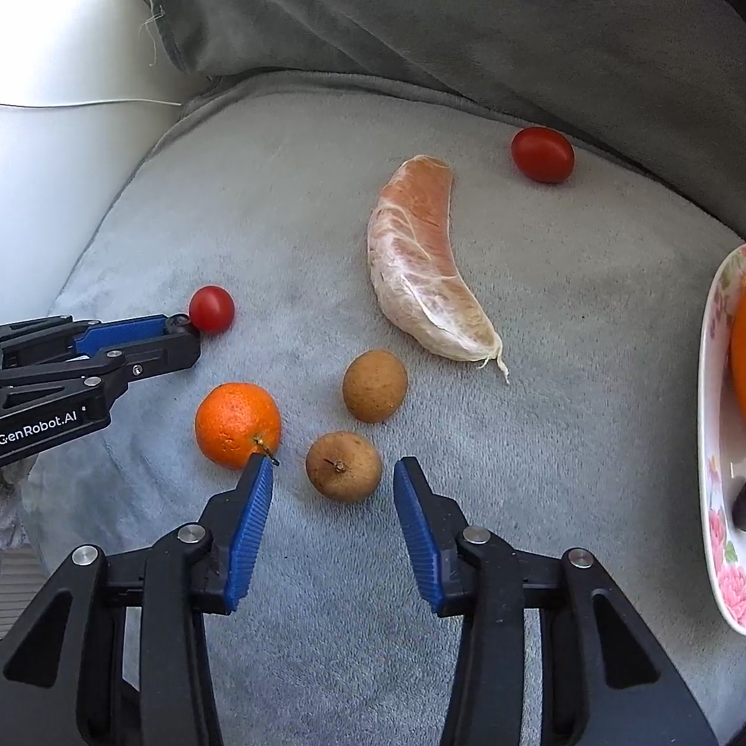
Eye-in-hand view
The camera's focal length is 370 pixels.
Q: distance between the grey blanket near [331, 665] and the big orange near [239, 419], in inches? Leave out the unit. 4.4
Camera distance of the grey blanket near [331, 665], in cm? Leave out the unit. 11.7
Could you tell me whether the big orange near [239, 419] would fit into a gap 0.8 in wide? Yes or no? no
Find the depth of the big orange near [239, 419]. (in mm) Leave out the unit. 136
